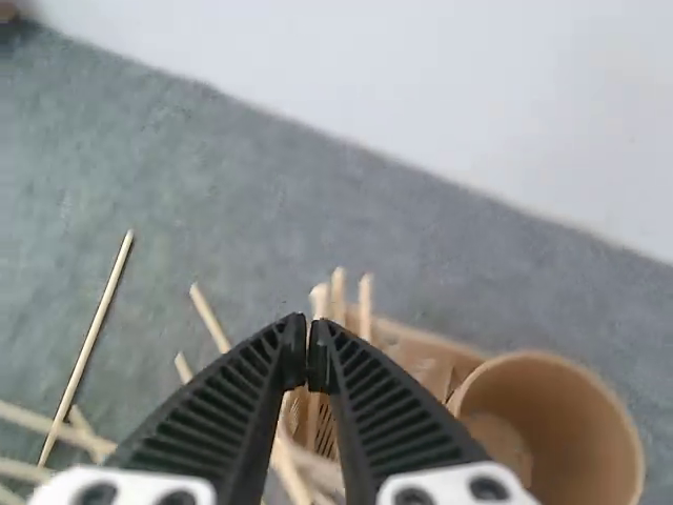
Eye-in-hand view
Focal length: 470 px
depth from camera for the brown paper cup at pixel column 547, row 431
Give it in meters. About 0.250 m.
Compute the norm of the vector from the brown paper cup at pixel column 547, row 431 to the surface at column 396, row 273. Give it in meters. About 0.202 m.
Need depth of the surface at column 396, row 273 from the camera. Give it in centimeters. About 42.7 cm.
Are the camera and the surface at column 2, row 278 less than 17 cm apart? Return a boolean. False
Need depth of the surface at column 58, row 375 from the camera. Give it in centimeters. About 35.0 cm.
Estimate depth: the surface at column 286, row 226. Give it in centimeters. About 43.6 cm.
